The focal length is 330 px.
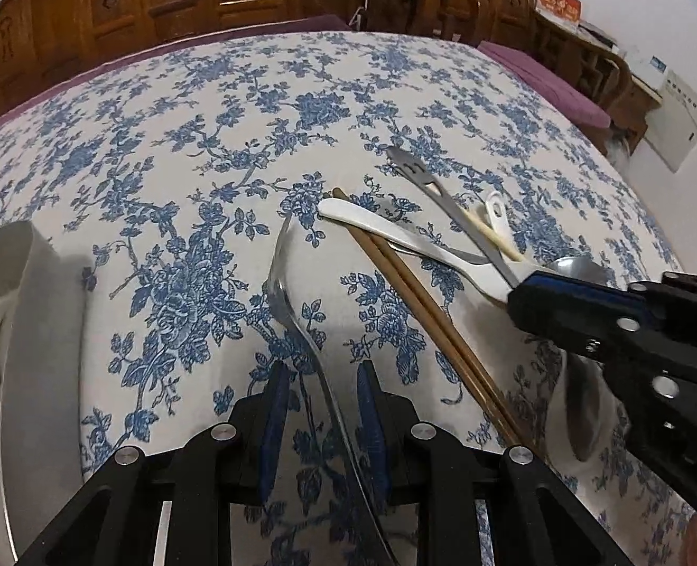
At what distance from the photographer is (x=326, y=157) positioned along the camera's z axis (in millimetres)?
214

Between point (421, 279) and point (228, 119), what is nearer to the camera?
point (421, 279)

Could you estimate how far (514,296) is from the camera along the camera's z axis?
0.11m

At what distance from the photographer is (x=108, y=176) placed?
19.2 centimetres

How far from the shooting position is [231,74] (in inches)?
11.46

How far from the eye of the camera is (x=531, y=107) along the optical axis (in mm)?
332

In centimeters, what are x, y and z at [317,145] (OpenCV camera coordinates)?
(-2.1, -10.0, 22.1)

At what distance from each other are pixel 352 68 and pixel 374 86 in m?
0.06

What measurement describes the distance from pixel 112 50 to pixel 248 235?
3.693 ft

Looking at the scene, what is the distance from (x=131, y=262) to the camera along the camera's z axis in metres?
0.15

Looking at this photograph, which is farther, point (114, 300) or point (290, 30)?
point (290, 30)

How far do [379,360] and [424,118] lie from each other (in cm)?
22.7

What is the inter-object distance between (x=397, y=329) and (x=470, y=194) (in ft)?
0.39

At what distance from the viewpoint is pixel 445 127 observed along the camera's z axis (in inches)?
10.11

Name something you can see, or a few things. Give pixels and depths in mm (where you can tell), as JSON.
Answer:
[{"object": "grey tray", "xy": [45, 353]}, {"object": "steel fork", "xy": [291, 319], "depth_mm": 148}]

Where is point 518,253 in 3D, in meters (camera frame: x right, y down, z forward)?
(0.104, -0.018, 0.180)

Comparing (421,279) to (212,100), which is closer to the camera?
(421,279)

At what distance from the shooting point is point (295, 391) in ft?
0.43
